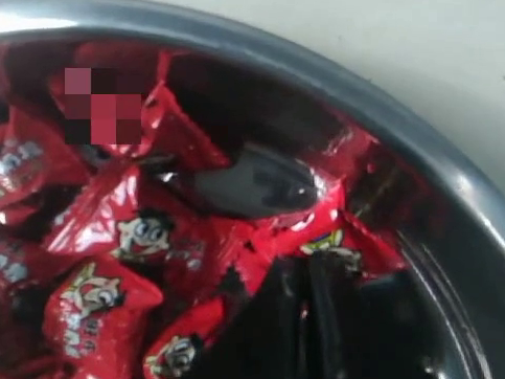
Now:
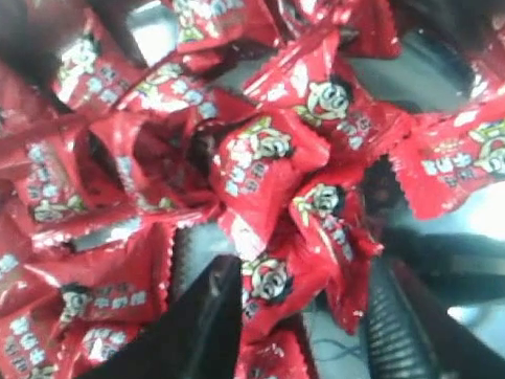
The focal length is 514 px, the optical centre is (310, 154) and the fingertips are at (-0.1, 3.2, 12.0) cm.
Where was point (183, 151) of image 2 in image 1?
[2, 322]
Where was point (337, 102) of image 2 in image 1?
[154, 235]
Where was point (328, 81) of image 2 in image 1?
[137, 217]
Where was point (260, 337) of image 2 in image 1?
out of view
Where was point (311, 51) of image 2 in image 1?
[111, 191]
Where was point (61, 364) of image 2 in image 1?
out of view
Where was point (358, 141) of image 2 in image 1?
[196, 263]
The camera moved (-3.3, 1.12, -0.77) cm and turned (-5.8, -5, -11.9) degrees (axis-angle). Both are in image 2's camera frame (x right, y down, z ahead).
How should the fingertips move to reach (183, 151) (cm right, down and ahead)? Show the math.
In image 1: (2, 322)
Lens distortion: small
With the camera's turn undone = (2, 322) rotated by (5.8, 5, 11.9) degrees = (45, 202)
Disparity in x = 45 - 183 = -138 px
Pixels from centre = 45 - 310 = -265 px
Depth = (focal length × move right - pixels from centre × move ahead) / disparity = (514 × (-3.3) - (-265) × (-0.77)) / (-138) = (-1696.2 - 204.05) / (-138) = -1900.25 / (-138) = 13.8 cm
Right of the camera = (x - centre x) × depth / focal length = (183 - 310) × 13.8 / 514 = -3.4 cm
Down from the camera = (y - centre y) × depth / focal length = (151 - 154) × 13.8 / 514 = -0.1 cm
Offset = (right, down, depth) - fingertips = (-3.4, -0.1, 13.8) - (-0.1, 3.2, 12.0) = (-3.3, -3.3, 1.8) cm
Between the fingers? no
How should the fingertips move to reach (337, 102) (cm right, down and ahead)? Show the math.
In image 1: (154, 235)
Lens distortion: small
With the camera's turn undone = (154, 235) rotated by (5.8, 5, 11.9) degrees = (195, 153)
Disparity in x = 195 - 337 = -142 px
Pixels from centre = 195 - 310 = -115 px
Depth = (focal length × move right - pixels from centre × move ahead) / disparity = (514 × (-3.3) - (-115) × (-0.77)) / (-142) = (-1696.2 - 88.55) / (-142) = -1784.75 / (-142) = 12.6 cm
Right of the camera = (x - centre x) × depth / focal length = (337 - 310) × 12.6 / 514 = 0.7 cm
Down from the camera = (y - centre y) × depth / focal length = (102 - 154) × 12.6 / 514 = -1.3 cm
Offset = (right, down, depth) - fingertips = (0.7, -1.3, 12.6) - (-0.1, 3.2, 12.0) = (0.8, -4.5, 0.6) cm
Between the fingers? no
